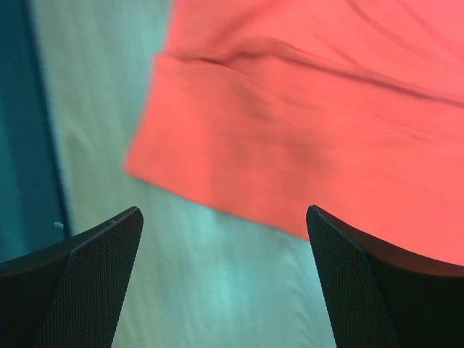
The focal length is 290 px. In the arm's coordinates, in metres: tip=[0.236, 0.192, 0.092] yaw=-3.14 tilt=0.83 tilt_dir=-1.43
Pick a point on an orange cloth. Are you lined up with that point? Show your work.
Orange cloth: at (288, 105)
Spot straight below the gripper: (241, 194)
Gap right in the image ≈ 0.037 m
Gap up in the image ≈ 0.068 m
Image right, in the arm's axes = (cos(yaw), sin(yaw)) = (cos(-3.14), sin(-3.14)) = (-1.000, -0.002)
Image up, in the arm's axes = (-sin(yaw), cos(yaw)) = (0.002, -1.000)
Move = gap right × image right + gap up × image up = 0.037 × (-1.000, -0.002) + 0.068 × (0.002, -1.000) = (-0.037, -0.068) m
New position = tip + move = (0.236, 0.192) + (-0.037, -0.068) = (0.199, 0.124) m
Length of the move = √((-0.037)² + (-0.068)²) = 0.077 m
Lined up (within 0.02 m)? 0.077 ≥ 0.02, so no
